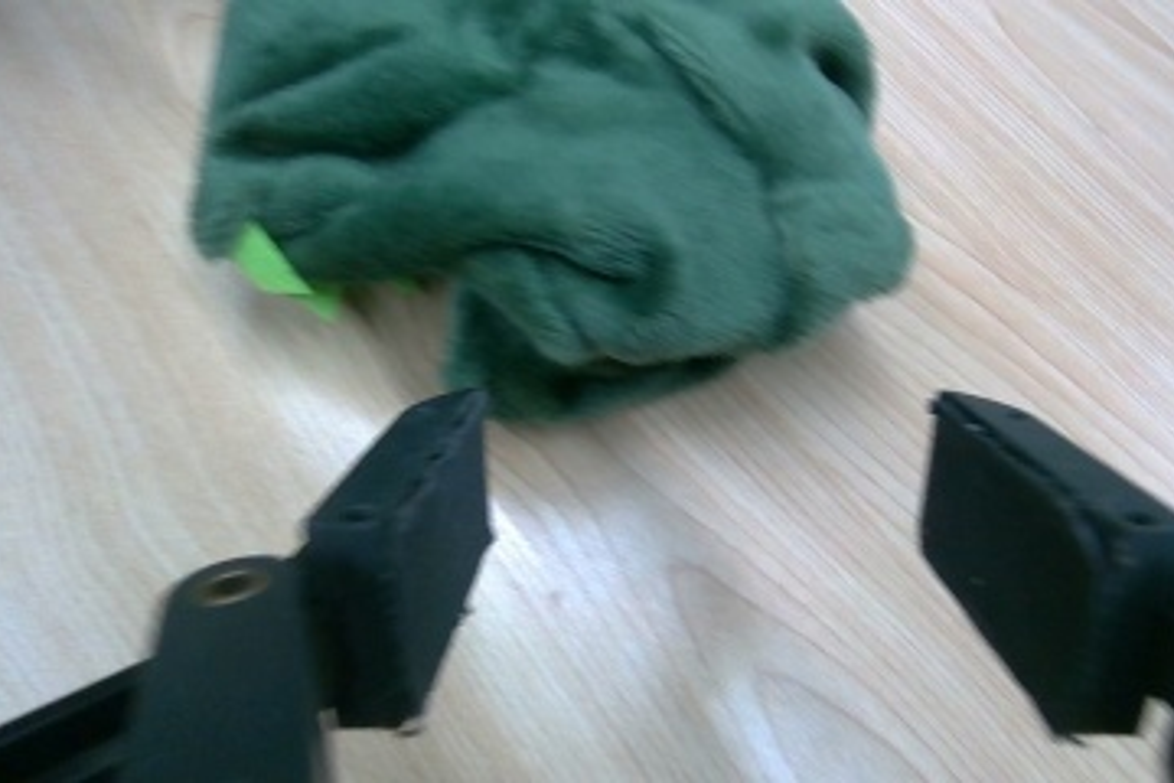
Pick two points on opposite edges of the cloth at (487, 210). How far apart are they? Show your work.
Actual size ≈ 14.4 cm
Endpoints: (194, 210), (898, 210)
Size in pixels = 898 - 194 = 704 px
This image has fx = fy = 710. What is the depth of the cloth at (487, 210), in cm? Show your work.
Distance from the camera = focal length * actual size / size in pixels = 710 * 14.4 / 704 = 14.5 cm
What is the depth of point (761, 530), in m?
0.158
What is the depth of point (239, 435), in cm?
14.8
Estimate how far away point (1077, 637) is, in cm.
6.8
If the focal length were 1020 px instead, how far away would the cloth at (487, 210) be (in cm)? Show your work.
Distance from the camera = focal length * actual size / size in pixels = 1020 * 14.4 / 704 = 20.9 cm
